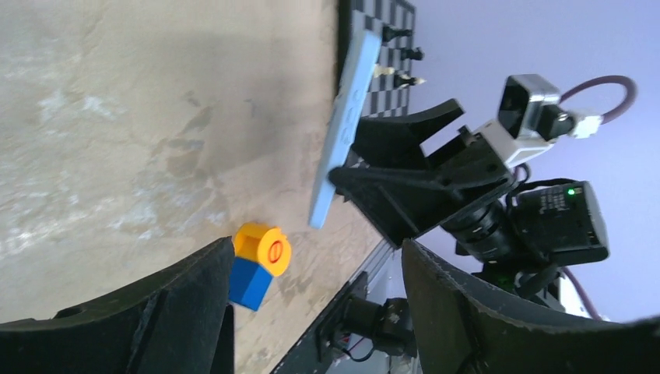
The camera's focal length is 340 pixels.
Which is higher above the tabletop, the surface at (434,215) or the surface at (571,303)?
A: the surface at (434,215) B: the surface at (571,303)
B
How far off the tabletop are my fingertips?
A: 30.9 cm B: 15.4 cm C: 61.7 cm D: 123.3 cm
B
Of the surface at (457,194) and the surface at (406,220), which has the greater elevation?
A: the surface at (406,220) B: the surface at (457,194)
B
